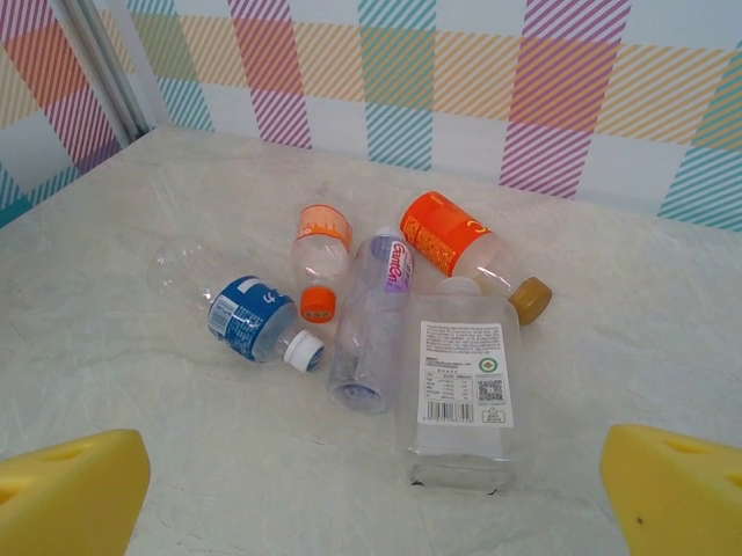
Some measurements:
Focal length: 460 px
The way the orange-labelled bottle located at (442,231) must go, vertically in the frame, to land at the blue-labelled bottle located at (251,317) is down.
The orange-labelled bottle located at (442,231) is the target; the vertical direction the white label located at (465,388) needs to travel in the image is up.
The side of the image the blue-labelled bottle located at (251,317) must move toward to reach the orange-labelled bottle located at (442,231) is the right.
The side of the image the white label must move toward to reach the blue-labelled bottle located at (251,317) is the left.
